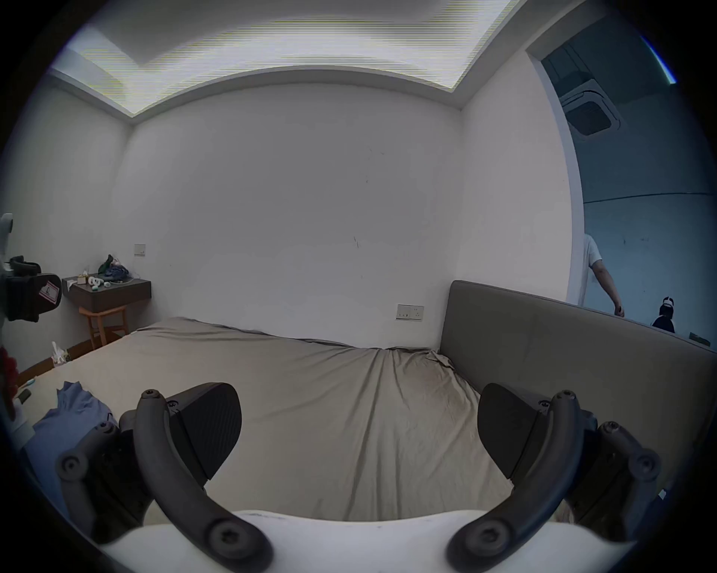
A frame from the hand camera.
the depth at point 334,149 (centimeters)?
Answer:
117.6 cm
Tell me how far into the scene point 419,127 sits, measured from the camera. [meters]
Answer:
1.182 m
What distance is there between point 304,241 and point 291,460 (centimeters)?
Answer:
111.4 cm
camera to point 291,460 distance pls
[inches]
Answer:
17.1 in
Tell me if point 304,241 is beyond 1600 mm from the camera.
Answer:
Nope
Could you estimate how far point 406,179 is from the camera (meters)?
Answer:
1.232 m
